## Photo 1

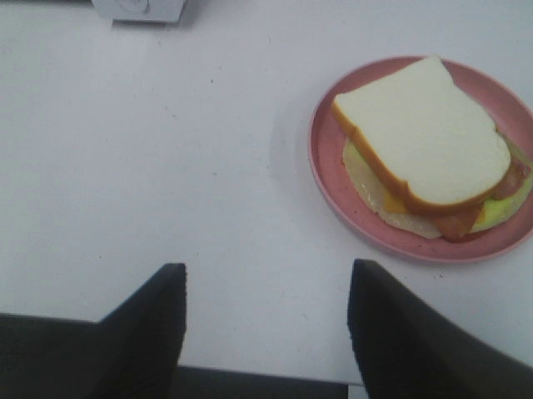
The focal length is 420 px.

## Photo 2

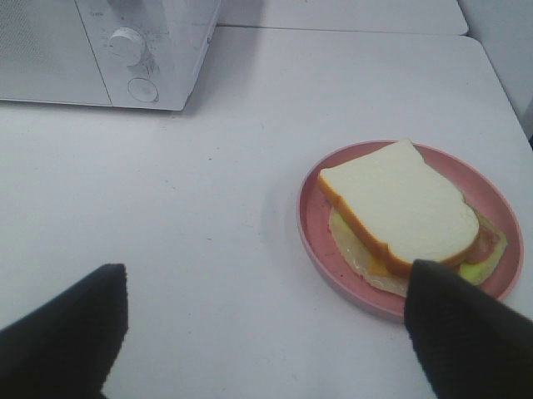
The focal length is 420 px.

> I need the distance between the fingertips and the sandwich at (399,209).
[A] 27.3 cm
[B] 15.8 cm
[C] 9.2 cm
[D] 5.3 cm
[A] 27.3 cm
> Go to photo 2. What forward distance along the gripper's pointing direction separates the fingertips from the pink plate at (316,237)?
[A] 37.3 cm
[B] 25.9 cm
[B] 25.9 cm
